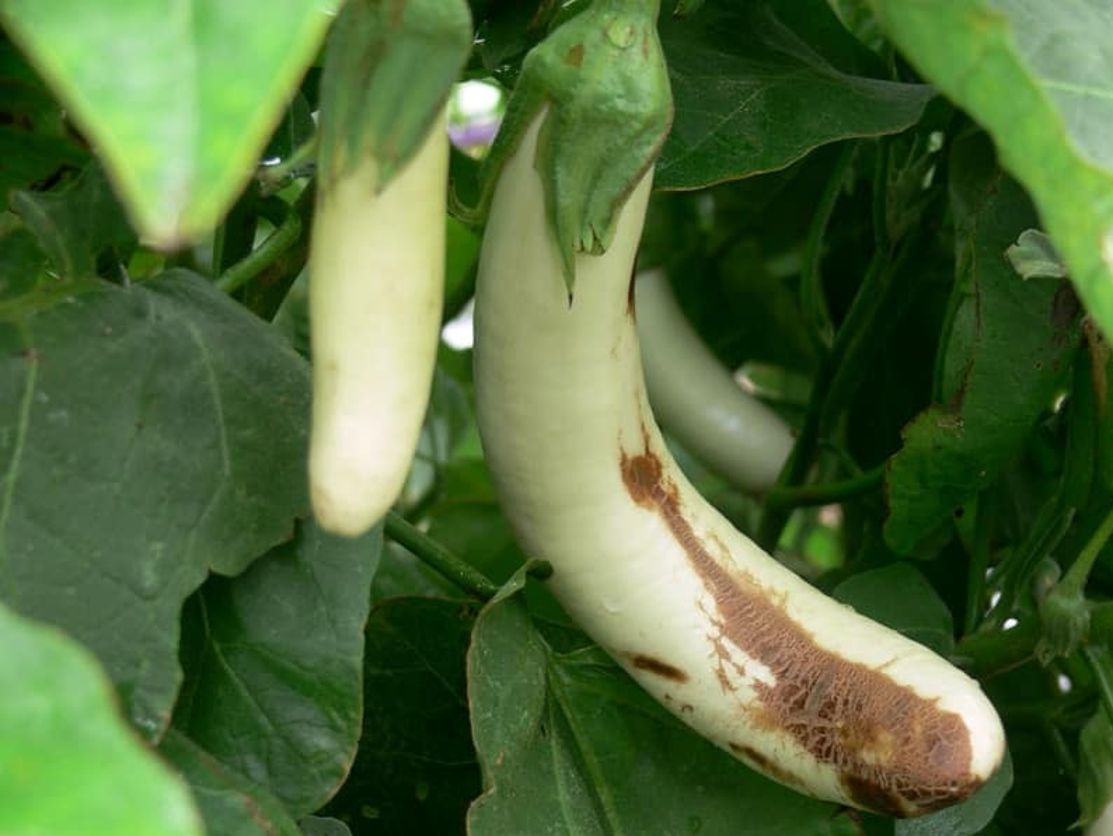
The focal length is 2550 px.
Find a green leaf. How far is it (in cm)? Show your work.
Location: (980, 359)
Endpoints: (913, 550), (1016, 185)
Size in the image = sqrt((1016 - 913)**2 + (550 - 185)**2) = 379 px
True size ~ 10.5 cm
Depth = focal length * true size / size in the image = 2550 * 10.5 / 379 = 70.6 cm
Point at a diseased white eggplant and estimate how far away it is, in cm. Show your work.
Location: (687, 549)
Endpoints: (480, 268), (906, 812)
Size in the image = sqrt((906 - 480)**2 + (812 - 268)**2) = 691 px
True size ~ 16.1 cm
Depth = focal length * true size / size in the image = 2550 * 16.1 / 691 = 59.4 cm
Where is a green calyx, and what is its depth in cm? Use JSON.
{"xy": [1112, 779], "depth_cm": 75.6}
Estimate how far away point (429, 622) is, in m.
0.729
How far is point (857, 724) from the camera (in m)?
0.592
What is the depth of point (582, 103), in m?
0.536
